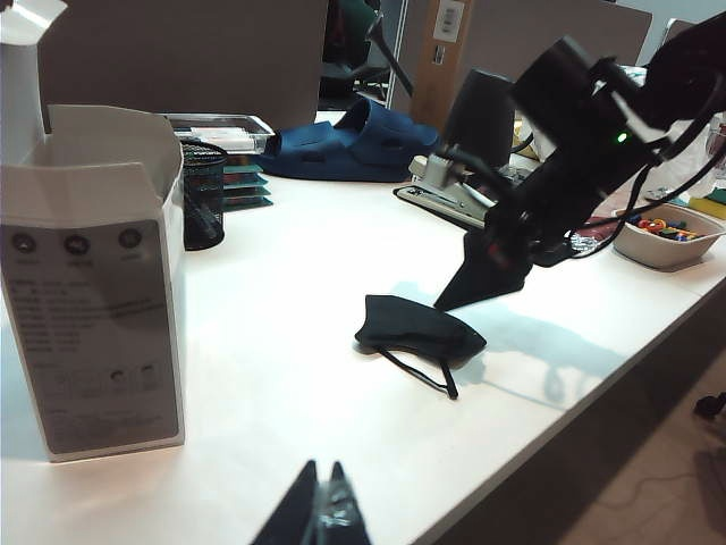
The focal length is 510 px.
Question: Determine the left-right offset of the mask @ [418, 329] from the fingertips.
A) 5 cm to the right
B) 5 cm to the left
Answer: A

